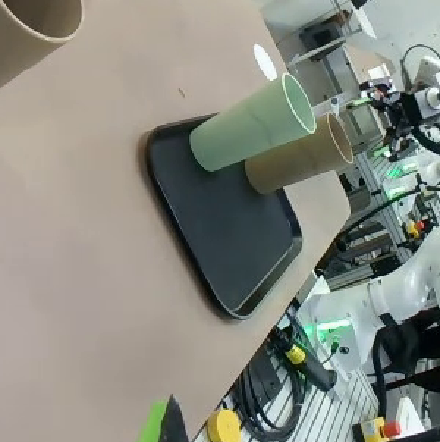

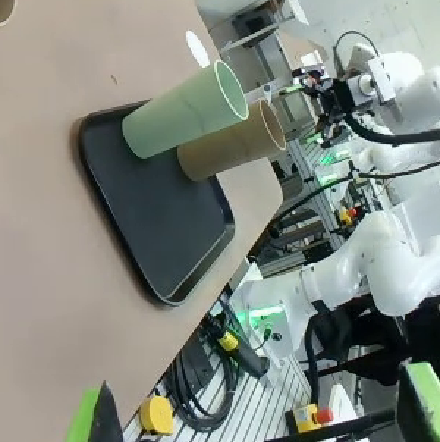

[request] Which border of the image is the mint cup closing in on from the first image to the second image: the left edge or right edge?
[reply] left edge
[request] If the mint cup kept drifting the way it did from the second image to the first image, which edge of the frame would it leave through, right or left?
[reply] right
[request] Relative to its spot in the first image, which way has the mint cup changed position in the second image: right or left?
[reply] left
